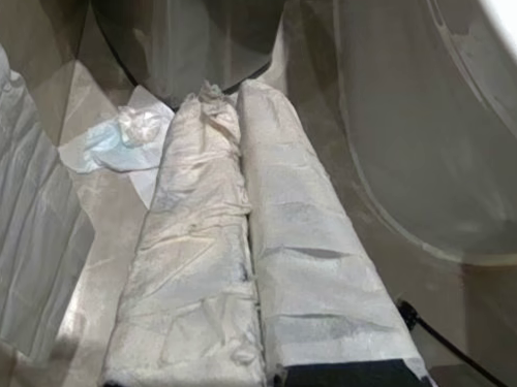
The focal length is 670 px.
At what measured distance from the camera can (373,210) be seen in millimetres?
781

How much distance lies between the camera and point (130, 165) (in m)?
0.765

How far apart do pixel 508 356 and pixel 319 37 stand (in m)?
0.415

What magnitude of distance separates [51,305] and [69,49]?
1.485 ft

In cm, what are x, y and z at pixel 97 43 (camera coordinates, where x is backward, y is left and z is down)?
(-81.0, 19.8, -18.5)

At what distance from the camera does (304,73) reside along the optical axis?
2.719 feet

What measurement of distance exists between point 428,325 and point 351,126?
9.00 inches

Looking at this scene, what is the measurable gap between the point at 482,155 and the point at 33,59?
41.9 cm

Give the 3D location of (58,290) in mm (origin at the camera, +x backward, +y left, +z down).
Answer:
(-414, 124, 60)

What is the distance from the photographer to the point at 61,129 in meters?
0.778

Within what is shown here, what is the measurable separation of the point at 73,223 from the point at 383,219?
1.438 feet

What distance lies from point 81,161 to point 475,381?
0.475 m

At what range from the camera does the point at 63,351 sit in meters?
0.686

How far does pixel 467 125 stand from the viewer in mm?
457

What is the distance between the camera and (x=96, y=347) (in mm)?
694

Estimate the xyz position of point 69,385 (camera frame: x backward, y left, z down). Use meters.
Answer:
(-0.677, 0.191, 0.193)

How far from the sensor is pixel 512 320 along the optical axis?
75.9 centimetres

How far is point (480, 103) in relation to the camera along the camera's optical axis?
41.8cm
